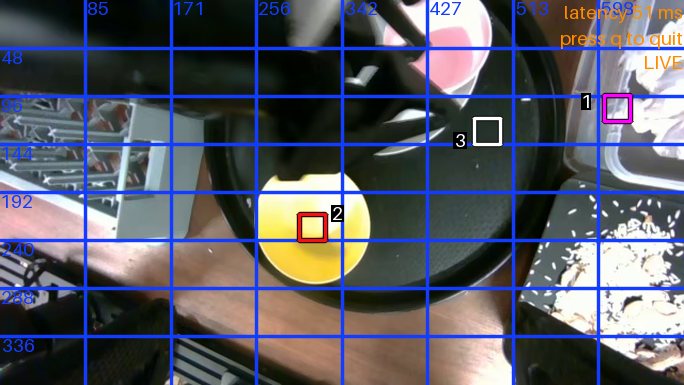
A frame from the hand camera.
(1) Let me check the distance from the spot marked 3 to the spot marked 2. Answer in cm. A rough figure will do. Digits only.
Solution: 21
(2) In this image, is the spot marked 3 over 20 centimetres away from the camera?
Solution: yep
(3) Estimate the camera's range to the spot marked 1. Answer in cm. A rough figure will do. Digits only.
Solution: 22
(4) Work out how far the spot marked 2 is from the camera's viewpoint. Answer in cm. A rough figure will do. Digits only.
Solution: 39
